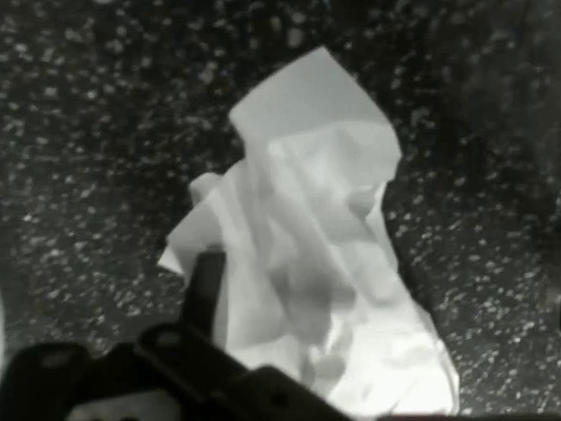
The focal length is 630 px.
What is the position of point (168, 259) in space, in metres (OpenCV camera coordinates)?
(-0.033, 0.014, 0.187)

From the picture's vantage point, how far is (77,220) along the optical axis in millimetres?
179

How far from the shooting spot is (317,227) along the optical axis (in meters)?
0.156

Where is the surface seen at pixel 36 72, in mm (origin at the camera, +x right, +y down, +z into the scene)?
(-56, -32, 144)

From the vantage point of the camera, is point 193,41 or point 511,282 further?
point 511,282

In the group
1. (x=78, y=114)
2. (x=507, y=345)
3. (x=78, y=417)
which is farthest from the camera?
(x=507, y=345)

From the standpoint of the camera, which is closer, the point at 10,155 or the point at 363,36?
the point at 363,36

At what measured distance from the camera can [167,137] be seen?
154 mm

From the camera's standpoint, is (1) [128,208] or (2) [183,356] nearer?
(2) [183,356]

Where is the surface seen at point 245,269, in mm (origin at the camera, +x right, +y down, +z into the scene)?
(-9, 16, 168)

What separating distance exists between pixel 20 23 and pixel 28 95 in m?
0.019

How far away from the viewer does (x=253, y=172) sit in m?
0.154

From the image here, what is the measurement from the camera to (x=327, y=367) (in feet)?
0.572

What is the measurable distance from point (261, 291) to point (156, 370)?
0.064 meters

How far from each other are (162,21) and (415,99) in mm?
57

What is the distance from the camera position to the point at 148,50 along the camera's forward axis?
13.7 centimetres

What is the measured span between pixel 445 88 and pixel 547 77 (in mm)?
21

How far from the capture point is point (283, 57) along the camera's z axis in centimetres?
13.5

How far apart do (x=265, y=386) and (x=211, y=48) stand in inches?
2.92

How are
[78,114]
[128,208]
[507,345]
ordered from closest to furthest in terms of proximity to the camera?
1. [78,114]
2. [128,208]
3. [507,345]

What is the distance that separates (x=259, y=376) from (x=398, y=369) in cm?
9.8

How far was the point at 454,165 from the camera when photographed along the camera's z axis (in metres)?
0.151

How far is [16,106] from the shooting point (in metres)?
0.152
